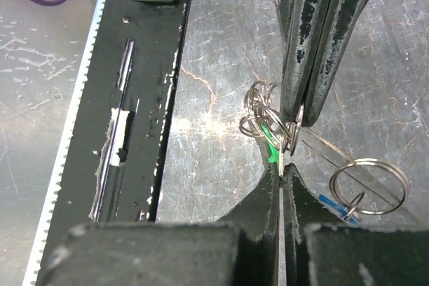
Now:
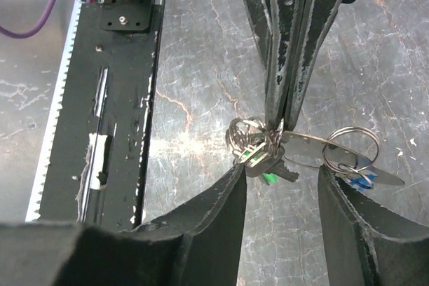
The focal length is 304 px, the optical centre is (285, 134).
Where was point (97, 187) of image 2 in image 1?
[117, 164]
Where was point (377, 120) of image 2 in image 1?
[421, 112]
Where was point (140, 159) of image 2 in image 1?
[160, 138]
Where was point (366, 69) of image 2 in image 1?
[412, 54]
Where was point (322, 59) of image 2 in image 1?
[362, 40]
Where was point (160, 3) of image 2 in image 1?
out of view
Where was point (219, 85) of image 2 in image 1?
[246, 64]
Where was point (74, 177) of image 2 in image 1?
[95, 152]
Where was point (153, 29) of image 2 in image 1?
[182, 1]
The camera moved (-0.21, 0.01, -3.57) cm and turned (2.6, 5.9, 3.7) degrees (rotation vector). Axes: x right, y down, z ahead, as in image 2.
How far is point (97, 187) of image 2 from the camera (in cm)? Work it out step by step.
Match in image 1: (117, 164)
Lens distortion: small
Without the rotation = (117, 164) rotated by (-2.6, -5.9, -3.7) degrees = (75, 193)
Parallax in x = 75 - 97 = -22 px
Pixels from centre = 75 - 285 = -210 px
Depth = (focal length * move right - pixels from centre * move ahead) / parallax = (304 * (-0.21) - (-210) * (-3.57)) / (-22) = (-63.84 - 749.7) / (-22) = -813.54 / (-22) = 37.0 cm
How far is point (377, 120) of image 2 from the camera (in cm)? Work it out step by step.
Match in image 1: (421, 112)
Lens distortion: small
Without the rotation = (421, 112) rotated by (-2.6, -5.9, -3.7) degrees = (383, 119)
Parallax in x = 383 - 377 = 6 px, too small to triangulate
Depth ~ 41.6 cm
